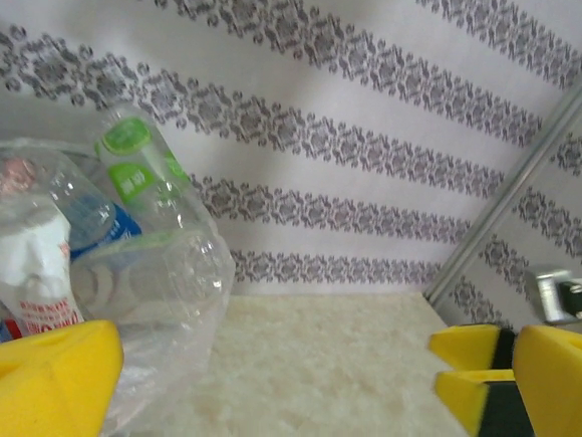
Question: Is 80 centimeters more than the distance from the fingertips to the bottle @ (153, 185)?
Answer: yes

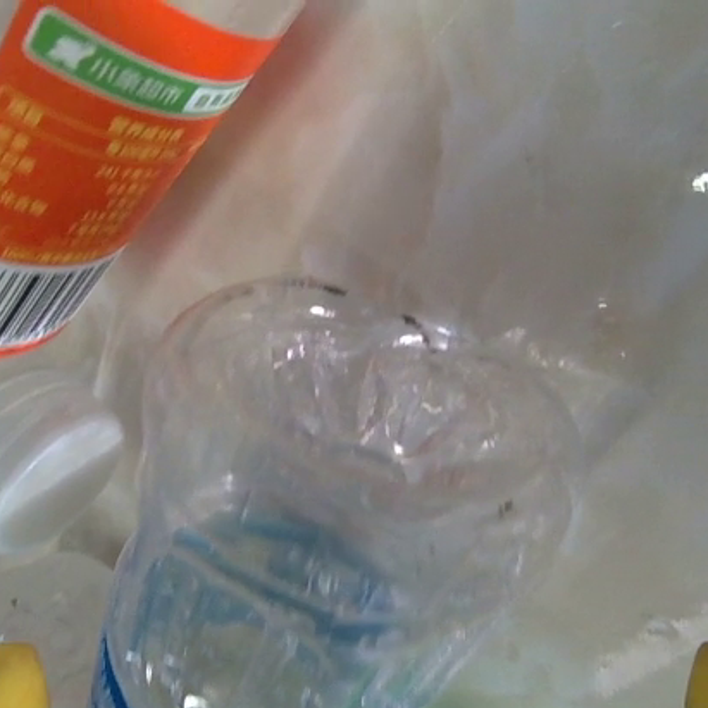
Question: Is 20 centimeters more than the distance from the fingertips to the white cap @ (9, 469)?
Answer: yes

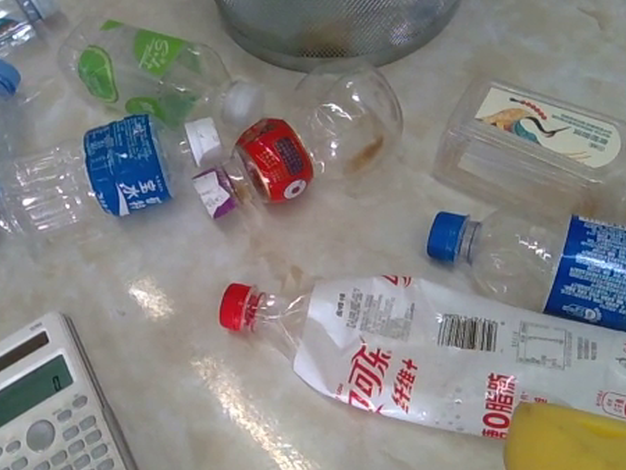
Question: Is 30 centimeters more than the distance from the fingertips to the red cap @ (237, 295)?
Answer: yes

